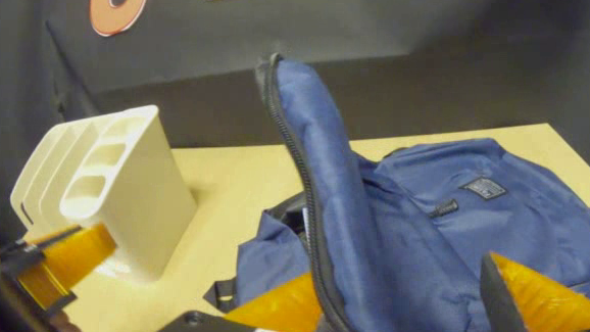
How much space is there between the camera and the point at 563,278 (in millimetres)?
211

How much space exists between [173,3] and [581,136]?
910 millimetres

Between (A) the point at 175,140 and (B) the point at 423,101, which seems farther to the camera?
(A) the point at 175,140

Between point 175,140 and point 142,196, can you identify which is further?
point 175,140

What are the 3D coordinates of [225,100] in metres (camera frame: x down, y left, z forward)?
(-0.150, 0.155, 0.696)

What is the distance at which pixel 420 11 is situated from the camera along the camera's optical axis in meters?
0.46

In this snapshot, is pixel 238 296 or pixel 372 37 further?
pixel 372 37

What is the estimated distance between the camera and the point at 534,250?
24.4 cm

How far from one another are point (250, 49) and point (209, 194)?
0.31m

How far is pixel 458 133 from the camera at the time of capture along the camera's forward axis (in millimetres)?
570

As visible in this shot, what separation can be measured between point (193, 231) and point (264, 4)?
0.46 m

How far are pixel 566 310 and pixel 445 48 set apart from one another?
0.52 metres

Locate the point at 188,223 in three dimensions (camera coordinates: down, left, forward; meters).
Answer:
(0.102, 0.179, 0.518)

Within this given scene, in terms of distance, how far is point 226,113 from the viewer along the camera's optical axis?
716 mm

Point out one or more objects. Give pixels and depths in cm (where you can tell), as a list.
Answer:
- blue schoolbag (528, 232): 26.2 cm
- bookshelf (104, 185)

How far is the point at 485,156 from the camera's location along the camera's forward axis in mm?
367

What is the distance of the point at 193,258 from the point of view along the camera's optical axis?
0.44 m

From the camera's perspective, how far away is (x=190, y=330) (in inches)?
3.29
